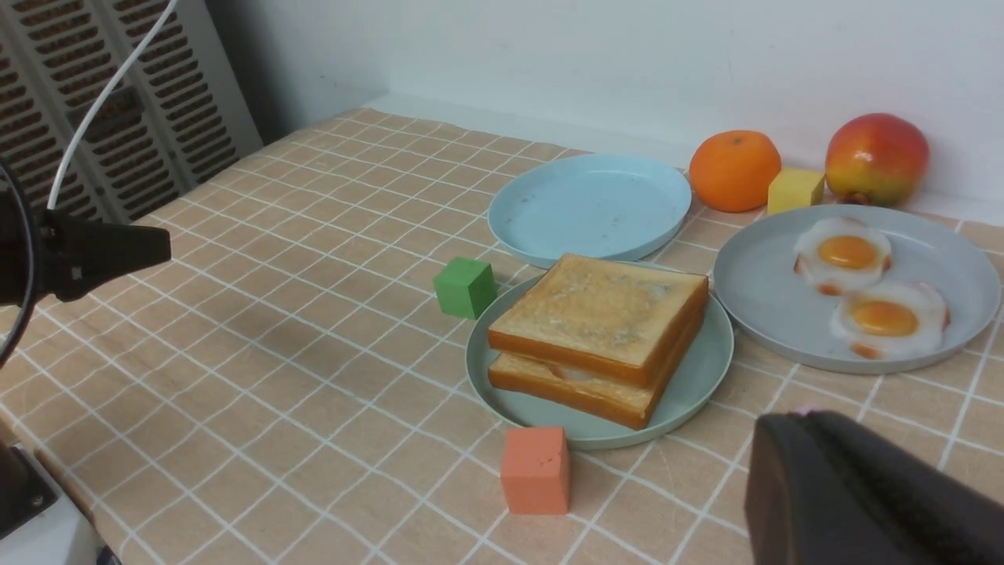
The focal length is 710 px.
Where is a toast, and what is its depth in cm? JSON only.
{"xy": [598, 320], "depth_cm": 47.4}
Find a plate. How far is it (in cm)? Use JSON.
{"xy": [598, 206], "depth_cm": 67.6}
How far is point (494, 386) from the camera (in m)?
0.50
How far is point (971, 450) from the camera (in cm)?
40.2
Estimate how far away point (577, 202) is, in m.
0.69
